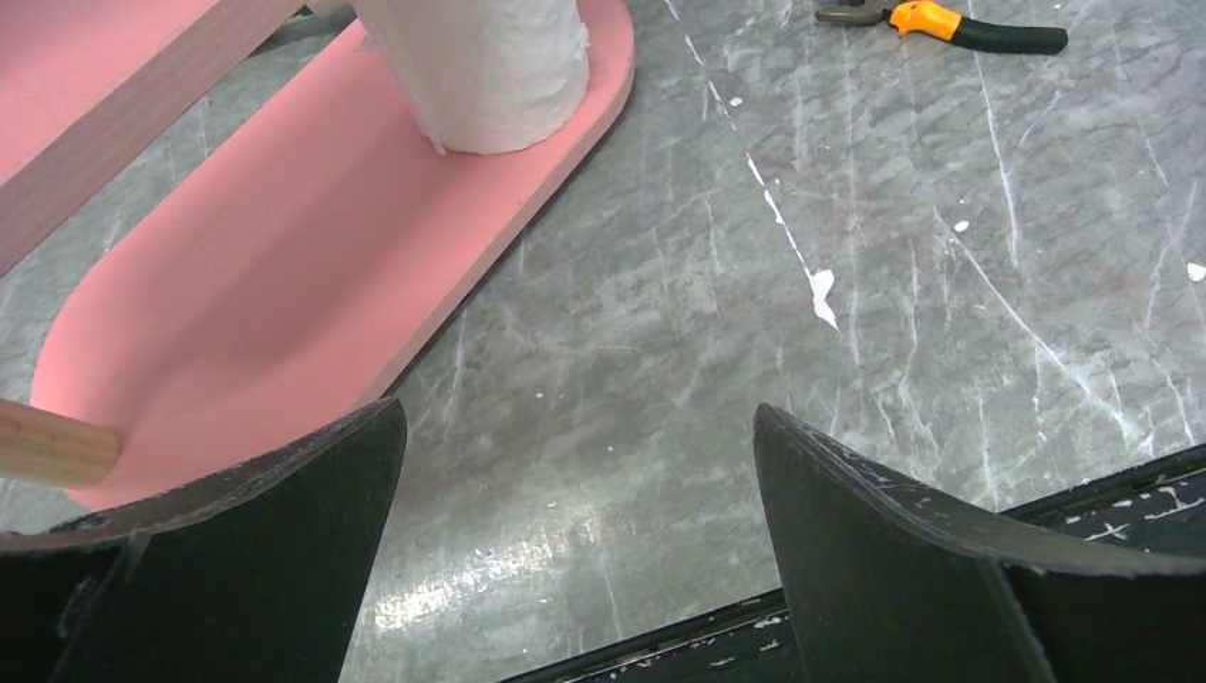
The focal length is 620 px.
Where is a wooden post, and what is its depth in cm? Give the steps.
Pixel: (60, 451)
Edges: (48, 484), (62, 415)
Span in pixels = sqrt((62 - 48)^2 + (484 - 415)^2) = 70 px
Physical span ≈ 3.0 cm
Distance = focal length * physical span / span in pixels = 620 * 3.0 / 70 = 26.6 cm
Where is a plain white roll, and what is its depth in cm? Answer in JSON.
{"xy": [488, 56], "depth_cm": 27.3}
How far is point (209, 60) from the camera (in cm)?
15.2
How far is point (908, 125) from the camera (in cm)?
34.3
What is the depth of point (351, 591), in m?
0.120
